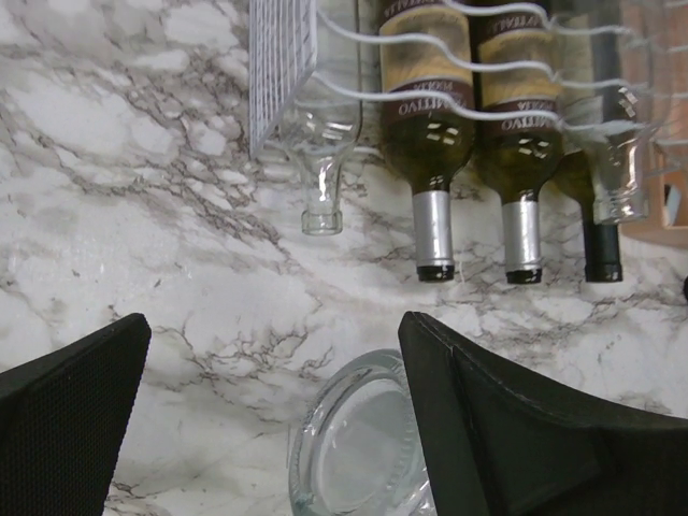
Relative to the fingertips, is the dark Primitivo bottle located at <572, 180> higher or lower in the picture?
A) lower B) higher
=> B)
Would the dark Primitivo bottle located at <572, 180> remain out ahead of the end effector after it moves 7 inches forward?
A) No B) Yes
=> B)
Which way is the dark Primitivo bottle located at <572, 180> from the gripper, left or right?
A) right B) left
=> A)
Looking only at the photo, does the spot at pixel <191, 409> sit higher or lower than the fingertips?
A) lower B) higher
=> A)
